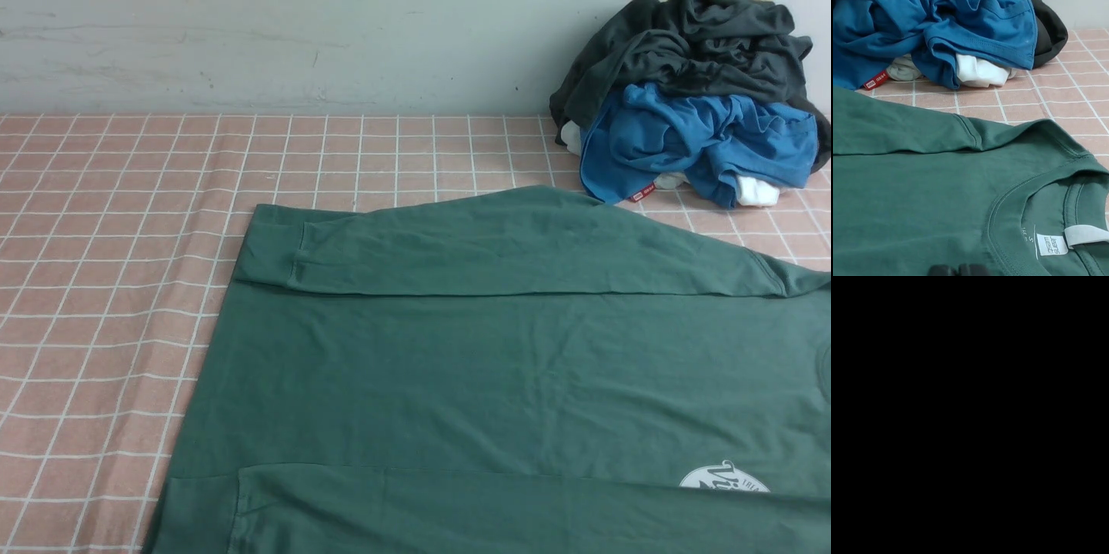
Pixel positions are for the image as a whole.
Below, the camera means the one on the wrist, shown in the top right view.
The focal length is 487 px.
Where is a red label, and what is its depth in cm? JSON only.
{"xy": [876, 81], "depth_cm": 58.7}
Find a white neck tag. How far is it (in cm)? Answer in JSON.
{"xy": [1053, 245], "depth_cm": 34.7}
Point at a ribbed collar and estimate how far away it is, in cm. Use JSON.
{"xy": [996, 236], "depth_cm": 35.0}
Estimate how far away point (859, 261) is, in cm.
33.8
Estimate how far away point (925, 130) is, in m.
0.488
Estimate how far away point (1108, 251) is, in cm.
33.4
